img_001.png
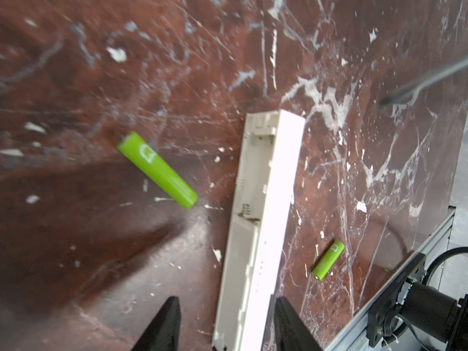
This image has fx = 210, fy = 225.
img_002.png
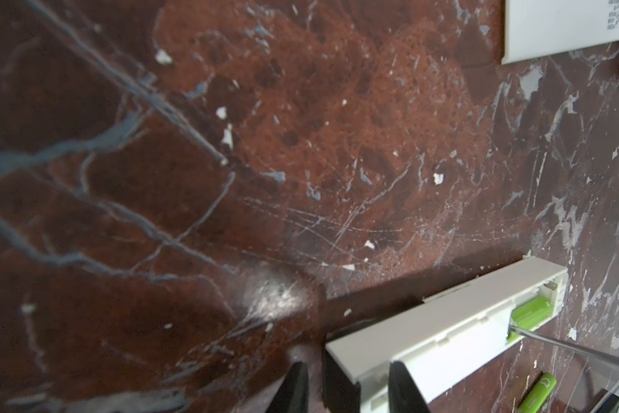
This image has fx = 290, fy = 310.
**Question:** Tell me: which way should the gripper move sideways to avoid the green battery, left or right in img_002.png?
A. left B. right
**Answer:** A.

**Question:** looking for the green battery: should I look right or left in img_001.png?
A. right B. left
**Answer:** B.

